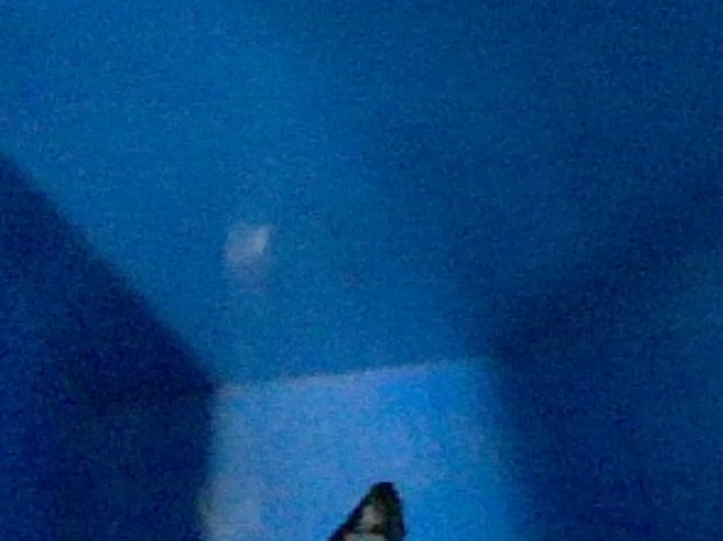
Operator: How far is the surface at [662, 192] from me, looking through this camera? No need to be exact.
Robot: Estimated at 31 centimetres.
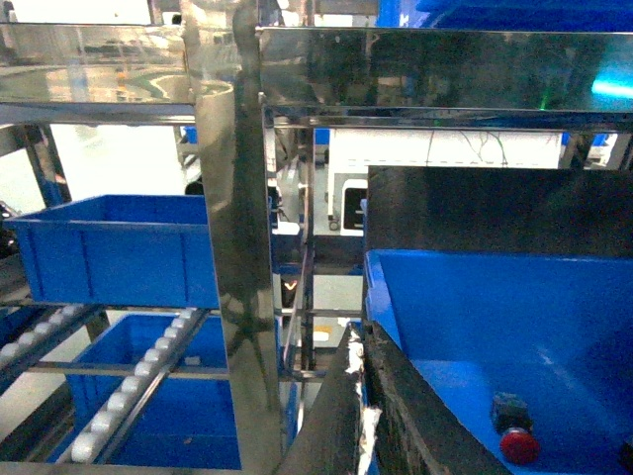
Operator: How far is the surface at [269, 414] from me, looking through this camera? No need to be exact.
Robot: Estimated at 31 centimetres.
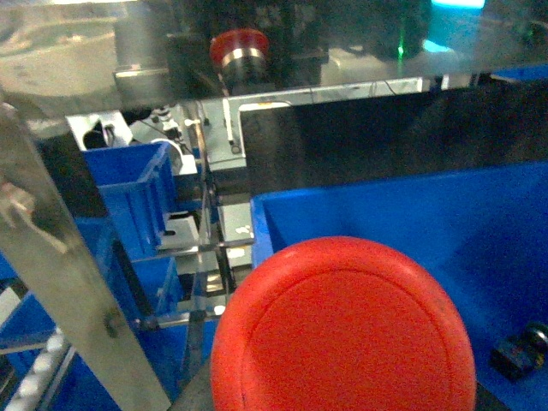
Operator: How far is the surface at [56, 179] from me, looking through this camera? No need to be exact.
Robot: Estimated at 14 centimetres.
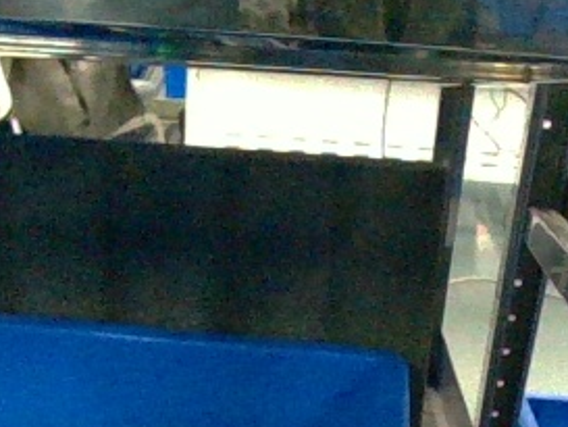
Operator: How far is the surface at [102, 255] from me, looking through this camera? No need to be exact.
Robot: Estimated at 51 centimetres.
